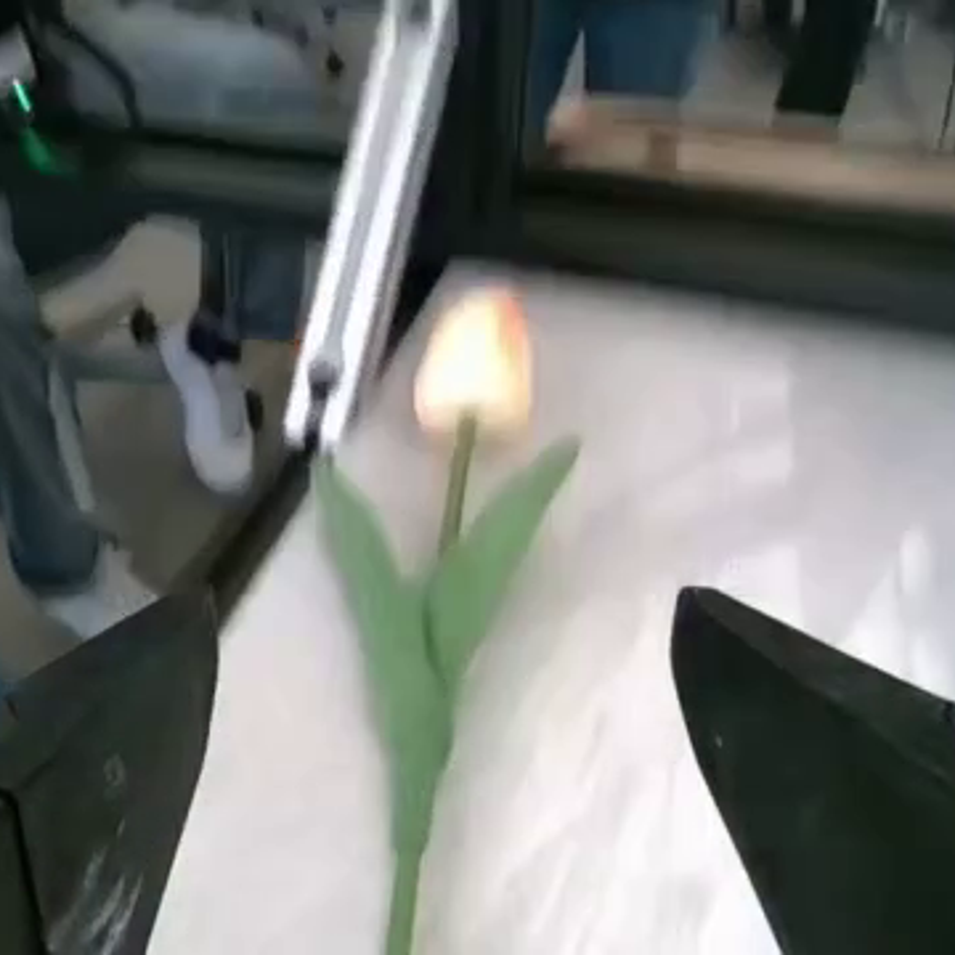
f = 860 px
<question>sideways offset the stem seen at 457,489 vs gripper</question>
<answer>Right 0.4 inches</answer>
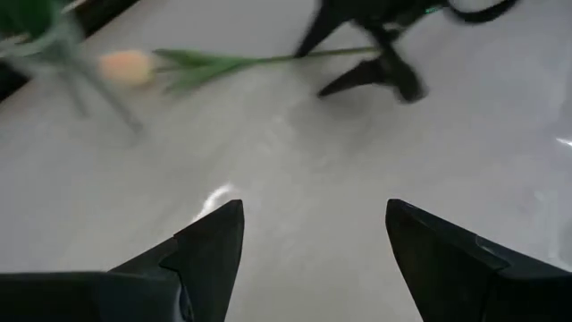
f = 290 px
<question>sideways offset the tulip seen at 125,66 vs gripper</question>
<answer>Left 7.4 inches</answer>
